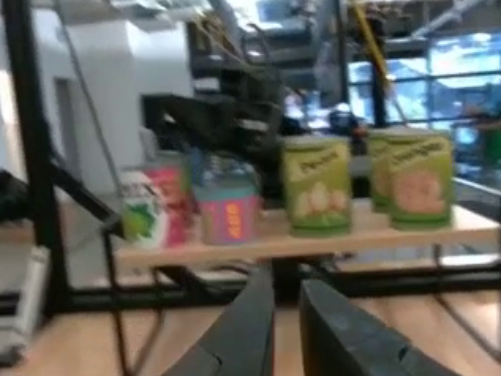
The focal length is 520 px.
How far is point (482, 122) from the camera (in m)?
5.313
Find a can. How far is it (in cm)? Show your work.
Location: (315, 154)
Edge pixels: (316, 136), (316, 236)
Span in the image = 236 - 136 = 100 px
True span ≈ 10.1 cm
Depth = focal length × true span / span in the image = 520 × 10.1 / 100 = 52.5 cm
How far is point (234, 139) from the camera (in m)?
0.600
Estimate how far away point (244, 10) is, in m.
4.943
